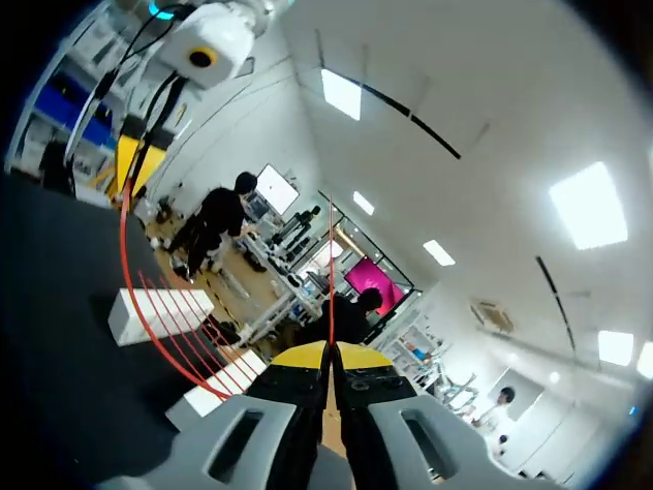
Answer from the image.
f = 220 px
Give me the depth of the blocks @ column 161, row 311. 0.33m
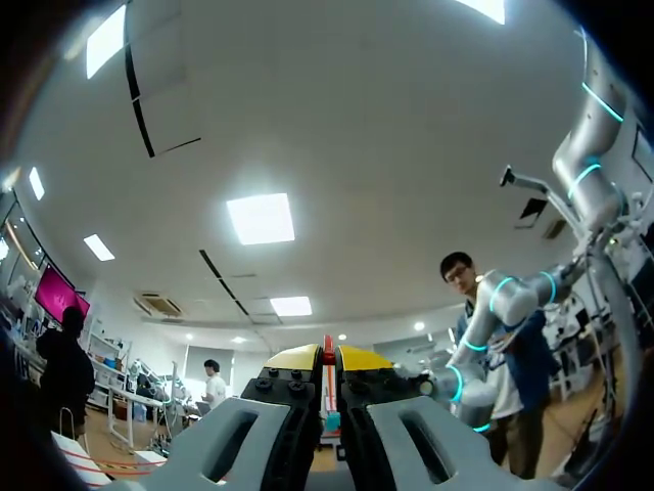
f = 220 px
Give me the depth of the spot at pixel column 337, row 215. 2.04m
